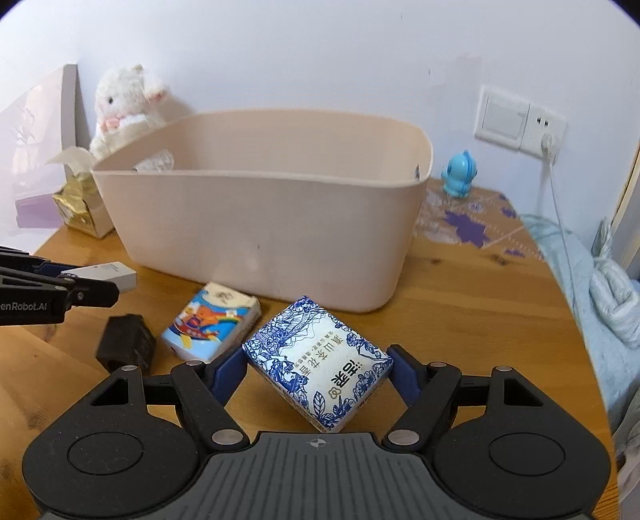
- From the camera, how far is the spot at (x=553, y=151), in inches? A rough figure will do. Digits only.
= 14
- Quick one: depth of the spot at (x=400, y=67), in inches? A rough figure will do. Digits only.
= 14
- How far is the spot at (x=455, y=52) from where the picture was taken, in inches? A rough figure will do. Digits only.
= 12
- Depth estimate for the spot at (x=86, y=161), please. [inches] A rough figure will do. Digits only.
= 11
